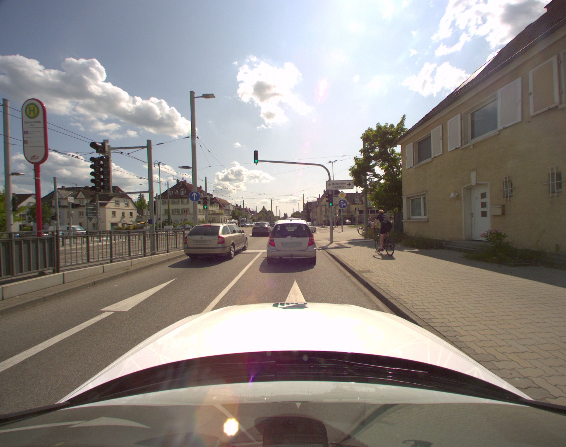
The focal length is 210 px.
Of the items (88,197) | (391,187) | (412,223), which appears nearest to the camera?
(412,223)

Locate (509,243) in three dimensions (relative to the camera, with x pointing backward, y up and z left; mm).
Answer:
(-6875, -679, -7234)

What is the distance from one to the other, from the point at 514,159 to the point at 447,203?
2985 mm

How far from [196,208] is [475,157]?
6973 cm

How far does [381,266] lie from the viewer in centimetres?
619

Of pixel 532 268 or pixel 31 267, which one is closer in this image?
pixel 31 267

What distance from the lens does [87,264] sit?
5983mm

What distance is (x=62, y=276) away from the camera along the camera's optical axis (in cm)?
480

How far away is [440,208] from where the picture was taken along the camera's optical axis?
983 cm

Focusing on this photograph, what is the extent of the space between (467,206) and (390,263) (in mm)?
5056

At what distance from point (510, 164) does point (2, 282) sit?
13303mm

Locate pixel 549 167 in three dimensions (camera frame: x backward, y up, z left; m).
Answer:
(-5.82, 1.48, -7.21)

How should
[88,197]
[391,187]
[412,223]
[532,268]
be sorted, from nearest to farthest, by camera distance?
[532,268] < [412,223] < [391,187] < [88,197]

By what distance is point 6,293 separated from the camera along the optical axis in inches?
153

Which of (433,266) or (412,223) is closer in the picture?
(433,266)

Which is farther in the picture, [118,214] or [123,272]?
[118,214]

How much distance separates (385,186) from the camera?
55.9ft

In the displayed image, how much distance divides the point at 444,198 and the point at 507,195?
102 inches

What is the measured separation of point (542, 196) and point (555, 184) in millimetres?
383

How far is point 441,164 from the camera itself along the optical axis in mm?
9703

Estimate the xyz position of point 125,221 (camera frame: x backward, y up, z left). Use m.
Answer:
(-62.12, 0.16, 47.37)

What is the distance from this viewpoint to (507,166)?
6910 millimetres

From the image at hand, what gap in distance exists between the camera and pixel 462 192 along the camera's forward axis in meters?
8.65
